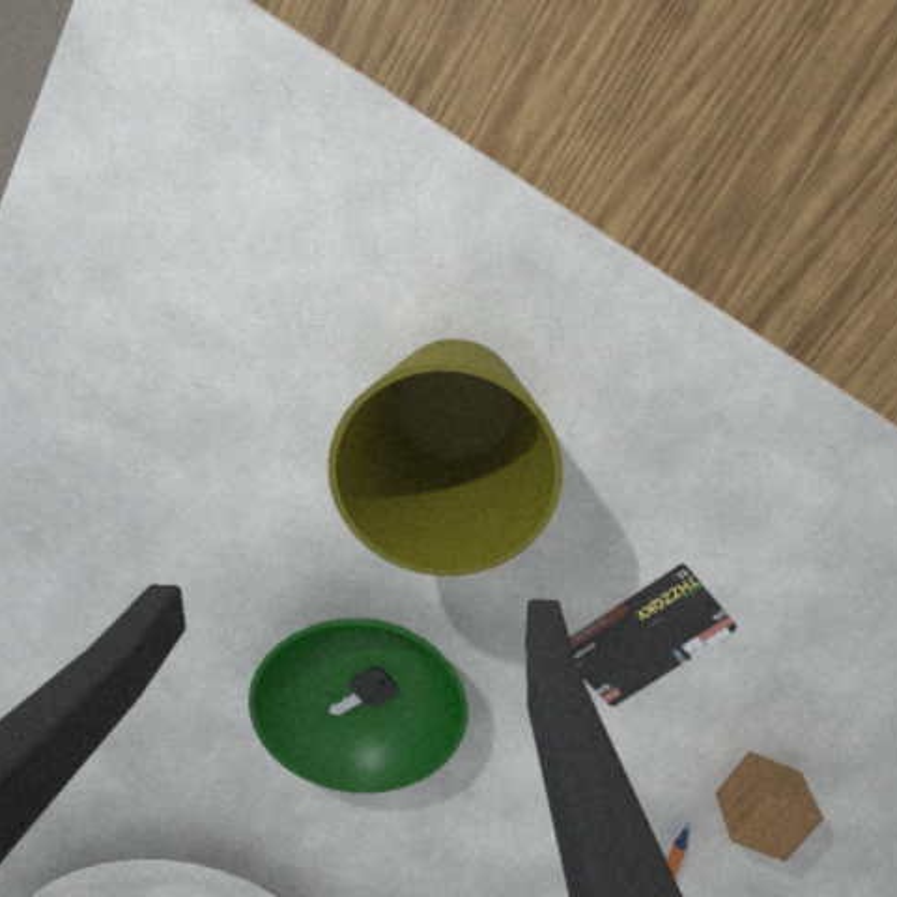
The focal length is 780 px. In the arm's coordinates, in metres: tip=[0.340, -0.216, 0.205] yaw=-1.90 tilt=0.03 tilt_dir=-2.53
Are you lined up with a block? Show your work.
Block: at (768, 806)
Going straight down, the gripper lands at: (422, 370)
Gap right in the image ~ 0.186 m
Gap up in the image ~ -0.254 m
Image right, in the arm's axes = (cos(yaw), sin(yaw)) = (cos(-1.90), sin(-1.90)) = (-0.323, -0.946)
Image up, in the arm's axes = (-sin(yaw), cos(yaw)) = (0.946, -0.323)
Move = gap right * image right + gap up * image up = 0.186 * (-0.323, -0.946) + (-0.254) * (0.946, -0.323) = (-0.300, -0.094) m
Goal = tip + move = (0.340, -0.216) + (-0.300, -0.094) = (0.040, -0.310) m
Distance to move = sqrt((-0.300)**2 + (-0.094)**2) = 0.314 m
Lined up (within 0.02 m)? 0.314 >= 0.02, so no
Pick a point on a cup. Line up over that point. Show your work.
Cup: at (445, 462)
Going straight down, the gripper lands at: (422, 370)
Gap right in the image ~ 0.005 m
Gap up in the image ~ -0.068 m
Image right, in the arm's axes = (cos(yaw), sin(yaw)) = (cos(-1.90), sin(-1.90)) = (-0.323, -0.946)
Image up, in the arm's axes = (-sin(yaw), cos(yaw)) = (0.946, -0.323)
Move = gap right * image right + gap up * image up = 0.005 * (-0.323, -0.946) + (-0.068) * (0.946, -0.323) = (-0.066, 0.017) m
Goal = tip + move = (0.340, -0.216) + (-0.066, 0.017) = (0.274, -0.199) m
Distance to move = sqrt((-0.066)**2 + 0.017**2) = 0.068 m
Already lined up (within 0.02 m)? 0.068 >= 0.02, so no
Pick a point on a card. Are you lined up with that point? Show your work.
Card: at (649, 636)
Going straight down, the gripper lands at: (422, 370)
Gap right in the image ~ 0.118 m
Gap up in the image ~ -0.171 m
Image right, in the arm's axes = (cos(yaw), sin(yaw)) = (cos(-1.90), sin(-1.90)) = (-0.323, -0.946)
Image up, in the arm's axes = (-sin(yaw), cos(yaw)) = (0.946, -0.323)
Move = gap right * image right + gap up * image up = 0.118 * (-0.323, -0.946) + (-0.171) * (0.946, -0.323) = (-0.200, -0.056) m
Goal = tip + move = (0.340, -0.216) + (-0.200, -0.056) = (0.140, -0.272) m
Distance to move = sqrt((-0.200)**2 + (-0.056)**2) = 0.208 m
Lined up (within 0.02 m)? 0.208 >= 0.02, so no
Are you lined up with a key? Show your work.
Key: at (367, 690)
Going straight down, the gripper lands at: (422, 370)
Gap right in the image ~ -0.036 m
Gap up in the image ~ -0.207 m
Image right, in the arm's axes = (cos(yaw), sin(yaw)) = (cos(-1.90), sin(-1.90)) = (-0.323, -0.946)
Image up, in the arm's axes = (-sin(yaw), cos(yaw)) = (0.946, -0.323)
Move = gap right * image right + gap up * image up = -0.036 * (-0.323, -0.946) + (-0.207) * (0.946, -0.323) = (-0.184, 0.101) m
Goal = tip + move = (0.340, -0.216) + (-0.184, 0.101) = (0.156, -0.115) m
Distance to move = sqrt((-0.184)**2 + 0.101**2) = 0.210 m
Lined up (within 0.02 m)? 0.210 >= 0.02, so no
